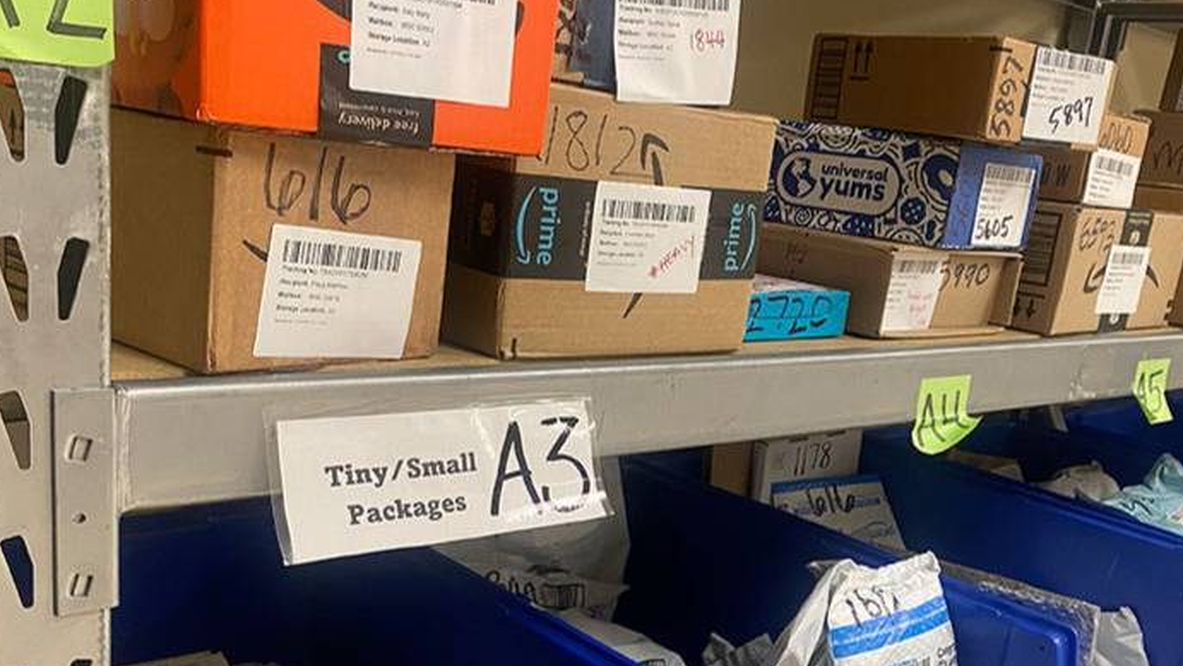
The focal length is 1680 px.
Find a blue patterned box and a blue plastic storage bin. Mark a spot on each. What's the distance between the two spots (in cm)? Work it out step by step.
Blue patterned box: pixel (903, 187), depth ≈ 147.4 cm
Blue plastic storage bin: pixel (760, 596), depth ≈ 161.6 cm
Difference in the image plane ≈ 38.9 cm
Depth difference = 161.6 - 147.4 = 14.2 cm
Distance = √(difference in the image plane² + depth difference²) = √(38.9² + 14.2²) = 41.4 cm
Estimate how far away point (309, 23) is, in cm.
94.1
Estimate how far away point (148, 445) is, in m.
0.948
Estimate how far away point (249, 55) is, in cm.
92.5
